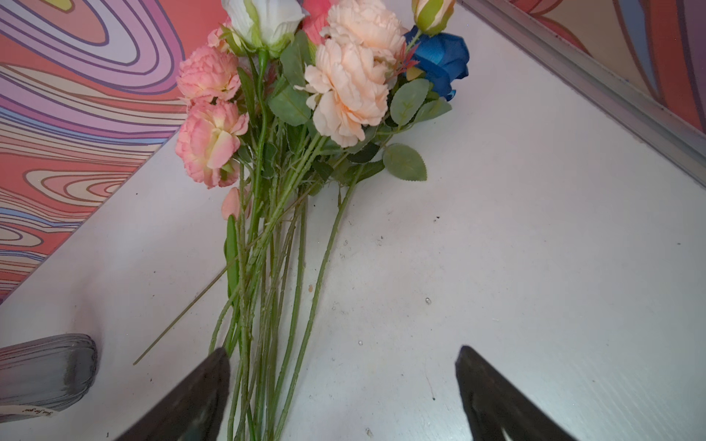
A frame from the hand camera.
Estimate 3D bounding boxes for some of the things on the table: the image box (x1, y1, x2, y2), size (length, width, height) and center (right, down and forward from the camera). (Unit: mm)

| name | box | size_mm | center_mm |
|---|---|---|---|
| peach artificial flower | [304, 39, 389, 147] | [60, 52, 126] | [7, -81, 232] |

